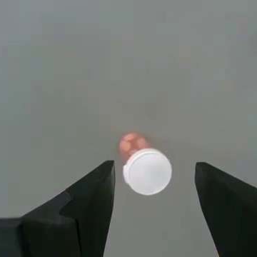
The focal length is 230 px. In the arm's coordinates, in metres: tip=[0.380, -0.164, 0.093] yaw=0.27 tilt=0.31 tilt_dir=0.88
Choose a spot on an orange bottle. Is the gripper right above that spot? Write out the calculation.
Orange bottle: pixel (145, 166)
Going straight down, the gripper lands at: (143, 158)
Offset right in the image ~ 0.001 m
Offset up in the image ~ -0.005 m
Image right, in the arm's axes = (cos(yaw), sin(yaw)) = (cos(0.27), sin(0.27)) = (0.964, 0.267)
Image up, in the arm's axes = (-sin(yaw), cos(yaw)) = (-0.267, 0.964)
Move = offset right * image right + offset up * image up = 0.001 * (0.964, 0.267) + (-0.005) * (-0.267, 0.964) = (0.002, -0.005) m
Target = tip + move = (0.380, -0.164) + (0.002, -0.005) = (0.382, -0.169) m
Distance to move = sqrt(0.002**2 + (-0.005)**2) = 0.005 m
Lined up (within 0.02 m)? 0.005 < 0.02, so yes
